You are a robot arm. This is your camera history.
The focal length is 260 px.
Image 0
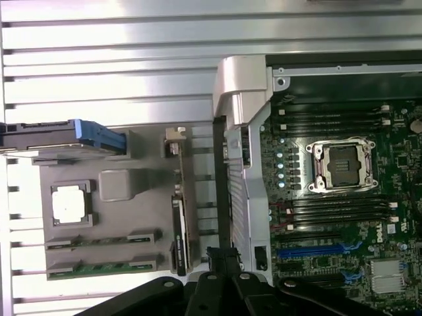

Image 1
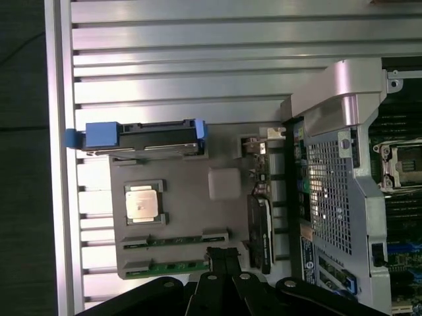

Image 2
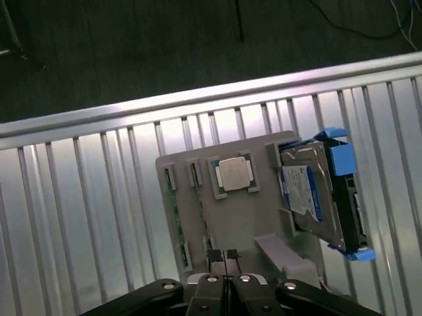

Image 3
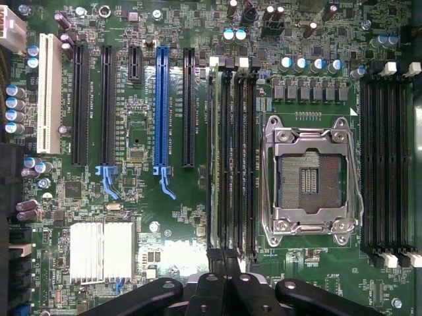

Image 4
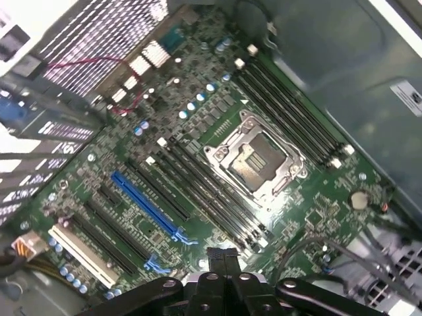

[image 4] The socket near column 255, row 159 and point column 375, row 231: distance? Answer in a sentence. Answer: In the real scene, the socket near column 255, row 159 and point column 375, row 231 are separated by 179 mm, point to point.
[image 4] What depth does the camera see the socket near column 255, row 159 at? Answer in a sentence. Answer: The socket near column 255, row 159 is at a depth of 285 mm.
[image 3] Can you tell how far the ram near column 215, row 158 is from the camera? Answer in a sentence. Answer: The z-distance from the camera to the ram near column 215, row 158 is 202 mm.
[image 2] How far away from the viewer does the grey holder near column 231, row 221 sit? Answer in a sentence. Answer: The photo places the grey holder near column 231, row 221 at a depth of 371 mm.
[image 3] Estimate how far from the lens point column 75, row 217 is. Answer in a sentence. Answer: Measured from the camera, point column 75, row 217 is 196 mm away.
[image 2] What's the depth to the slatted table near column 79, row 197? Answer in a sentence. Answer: The slatted table near column 79, row 197 is at a depth of 370 mm.
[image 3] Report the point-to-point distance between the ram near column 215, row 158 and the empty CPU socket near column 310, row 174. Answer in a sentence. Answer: Going straight from the ram near column 215, row 158 to the empty CPU socket near column 310, row 174 covers 77 mm.
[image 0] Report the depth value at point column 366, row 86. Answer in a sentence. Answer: Point column 366, row 86 is at a depth of 279 mm.
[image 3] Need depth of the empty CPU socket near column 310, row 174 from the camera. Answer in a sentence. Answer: From where the picture was taken, the empty CPU socket near column 310, row 174 is about 206 mm away.
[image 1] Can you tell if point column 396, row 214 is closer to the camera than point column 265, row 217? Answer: nope
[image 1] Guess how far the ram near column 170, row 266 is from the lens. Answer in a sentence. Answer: The distance between the lens and the ram near column 170, row 266 is 359 mm.
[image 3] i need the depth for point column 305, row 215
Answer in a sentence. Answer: The depth at point column 305, row 215 is 201 mm.
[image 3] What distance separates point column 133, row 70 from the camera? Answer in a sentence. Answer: Measured from the camera, point column 133, row 70 is 194 mm away.
